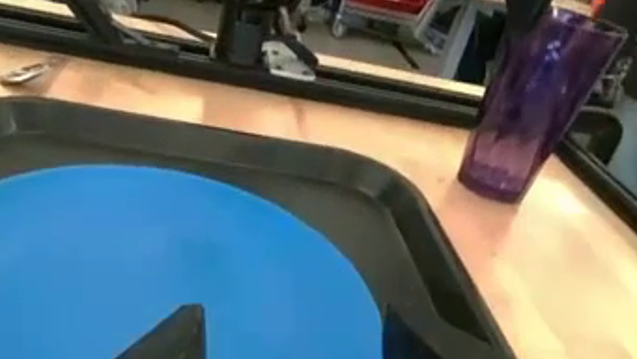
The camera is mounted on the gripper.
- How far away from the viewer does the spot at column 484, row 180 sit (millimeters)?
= 533
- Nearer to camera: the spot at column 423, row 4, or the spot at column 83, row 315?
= spot at column 83, row 315
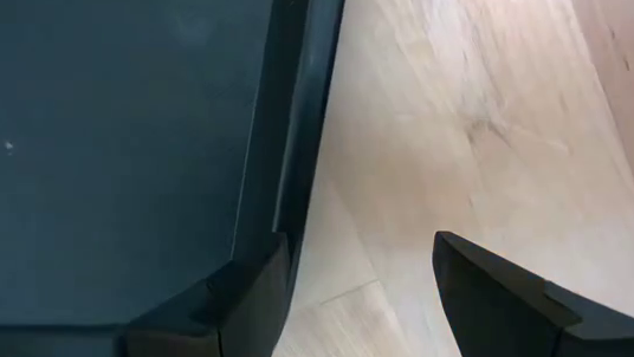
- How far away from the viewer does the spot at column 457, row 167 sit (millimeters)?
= 114
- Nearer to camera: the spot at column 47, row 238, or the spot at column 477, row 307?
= spot at column 477, row 307
